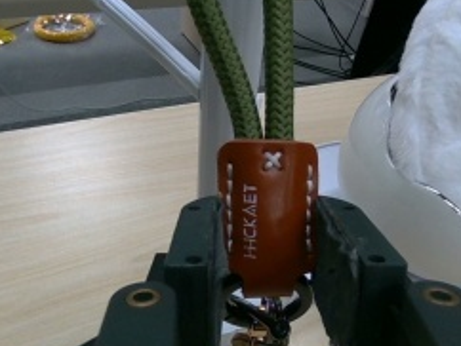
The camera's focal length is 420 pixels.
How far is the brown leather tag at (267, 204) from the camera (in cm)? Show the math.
Actual span ≈ 3.4 cm
Endpoints: (267, 141), (267, 295)
Span in pixels = 295 - 141 = 154 px
Depth = focal length * actual span / span in pixels = 420 * 3.4 / 154 = 9.3 cm
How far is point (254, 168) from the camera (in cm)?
9.0
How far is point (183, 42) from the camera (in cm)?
202.4
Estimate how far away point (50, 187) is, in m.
0.29
